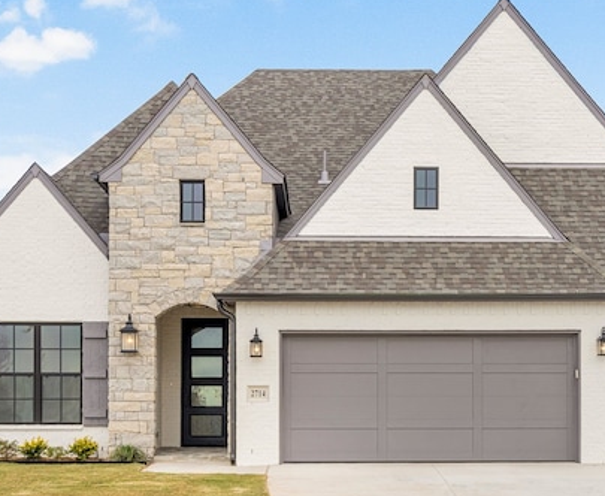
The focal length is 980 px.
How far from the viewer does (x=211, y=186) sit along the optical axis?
1747 cm

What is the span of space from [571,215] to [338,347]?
535cm

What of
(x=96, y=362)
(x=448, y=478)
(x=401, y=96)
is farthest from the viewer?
(x=401, y=96)

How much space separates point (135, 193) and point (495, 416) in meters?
7.44

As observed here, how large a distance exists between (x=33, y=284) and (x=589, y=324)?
10018 mm

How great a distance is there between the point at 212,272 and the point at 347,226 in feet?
8.33

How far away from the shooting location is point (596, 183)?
1941 centimetres

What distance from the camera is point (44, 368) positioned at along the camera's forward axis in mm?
18234

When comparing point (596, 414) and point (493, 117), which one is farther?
point (493, 117)

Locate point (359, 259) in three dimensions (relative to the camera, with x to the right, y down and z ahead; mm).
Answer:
(1006, 197, 17275)

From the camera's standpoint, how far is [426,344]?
17034mm

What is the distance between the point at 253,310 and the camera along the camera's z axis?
55.6 feet

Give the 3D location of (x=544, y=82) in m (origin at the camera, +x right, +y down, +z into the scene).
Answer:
(4.99, -3.41, 19.86)

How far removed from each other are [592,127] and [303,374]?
317 inches

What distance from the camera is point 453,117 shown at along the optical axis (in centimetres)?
1742

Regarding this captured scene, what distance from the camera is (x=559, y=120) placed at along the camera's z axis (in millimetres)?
19844

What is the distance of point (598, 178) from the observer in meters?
19.5

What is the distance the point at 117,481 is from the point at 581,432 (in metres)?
7.79

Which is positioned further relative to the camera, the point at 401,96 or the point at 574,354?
the point at 401,96

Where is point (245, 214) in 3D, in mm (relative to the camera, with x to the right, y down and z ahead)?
(-1004, -599, 17440)

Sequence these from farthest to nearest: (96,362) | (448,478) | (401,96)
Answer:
(401,96), (96,362), (448,478)

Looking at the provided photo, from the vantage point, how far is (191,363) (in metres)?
19.2
